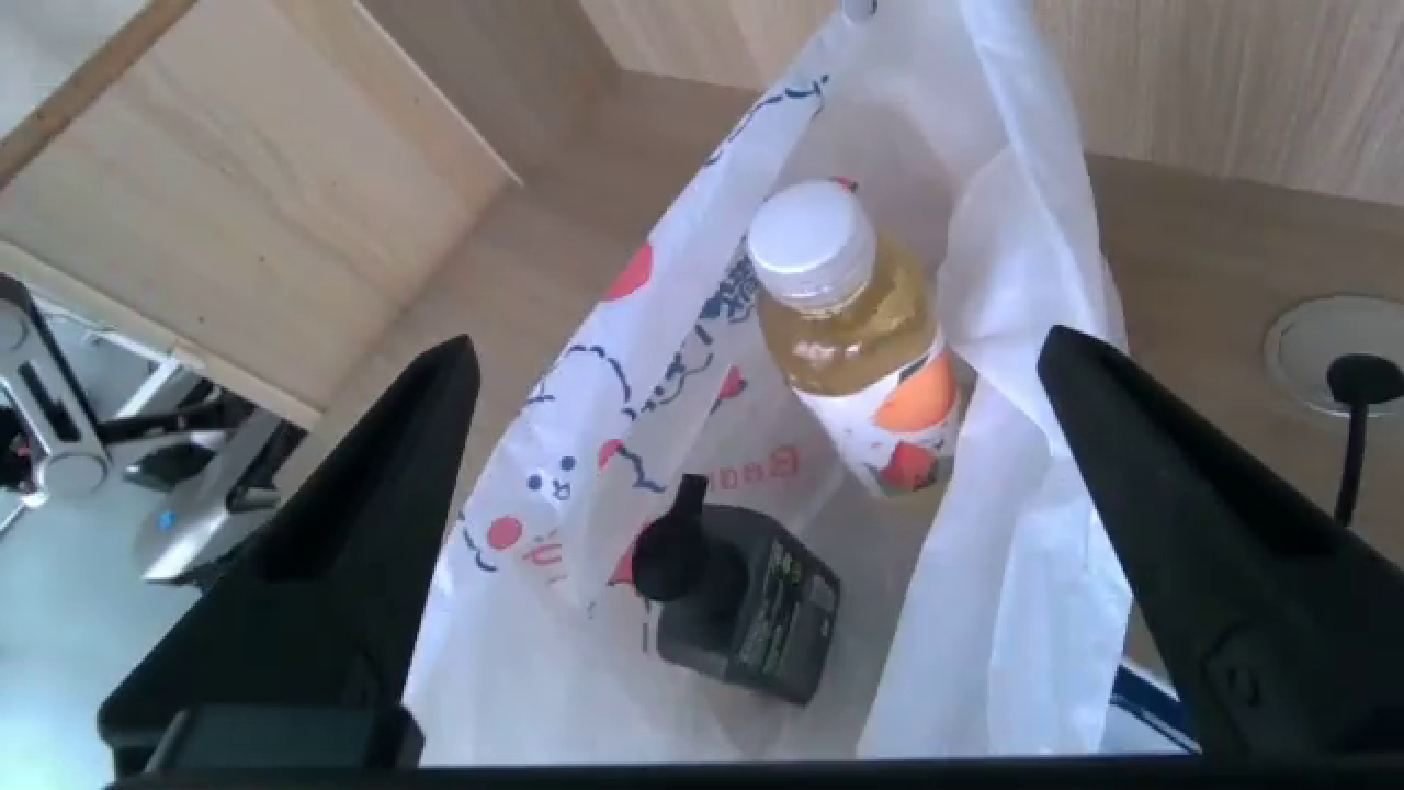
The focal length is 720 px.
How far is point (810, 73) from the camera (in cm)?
25.1
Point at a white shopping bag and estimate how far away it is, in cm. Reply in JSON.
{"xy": [918, 110], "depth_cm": 25.8}
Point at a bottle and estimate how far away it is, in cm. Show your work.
Pixel: (856, 341)
Endpoints: (777, 364), (932, 315)
Size in pixels = √((932 − 777)² + (364 − 315)²) = 163 px
Real size ≈ 5.6 cm
Distance from the camera = focal length × real size / size in pixels = 720 × 5.6 / 163 = 24.7 cm
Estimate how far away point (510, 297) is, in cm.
57.8
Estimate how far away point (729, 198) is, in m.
0.244
